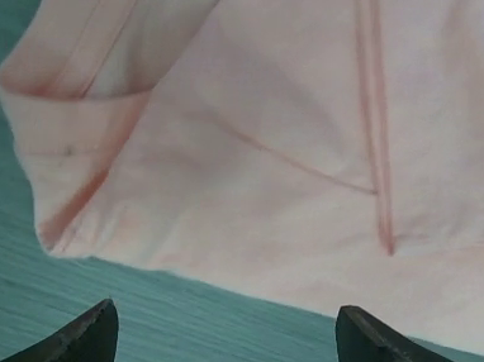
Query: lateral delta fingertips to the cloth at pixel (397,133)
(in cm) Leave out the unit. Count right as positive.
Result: 7.3
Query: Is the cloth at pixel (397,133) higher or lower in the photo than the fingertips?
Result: higher
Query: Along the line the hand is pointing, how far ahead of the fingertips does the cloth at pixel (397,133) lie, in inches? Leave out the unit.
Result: 3.9
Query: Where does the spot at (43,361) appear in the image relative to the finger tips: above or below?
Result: below
